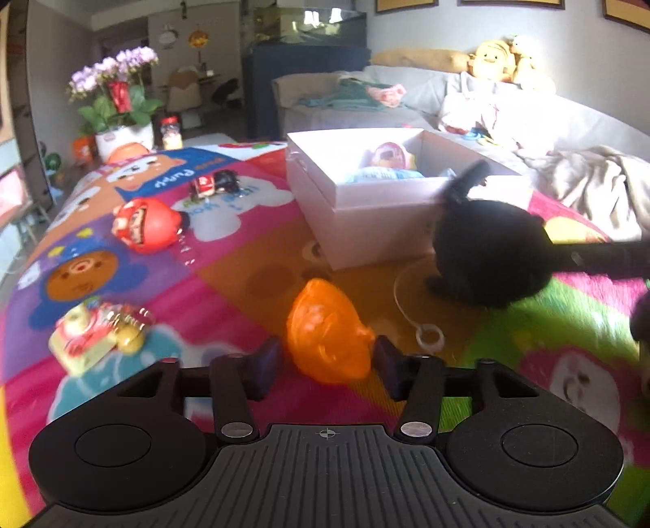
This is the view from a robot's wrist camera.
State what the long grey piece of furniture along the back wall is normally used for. Sitting or lounging
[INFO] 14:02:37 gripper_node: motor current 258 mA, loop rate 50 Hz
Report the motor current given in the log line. 258 mA
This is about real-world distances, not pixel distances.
How far from the spot at pixel 105,109 is the spot at pixel 359,288? A rough figure will do. 122 centimetres
What is the direct line distance between the orange toy @ 325,337 and the spot at pixel 321,186? A rough figure will do. Roughly 13 centimetres in a straight line.
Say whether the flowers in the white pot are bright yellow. No, they are pale purple and white.
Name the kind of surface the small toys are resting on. A colorful mat with cartoon animals
How far does the spot at pixel 488,312 sit from the spot at pixel 294,199? A rough figure will do. Looks like 23 centimetres.
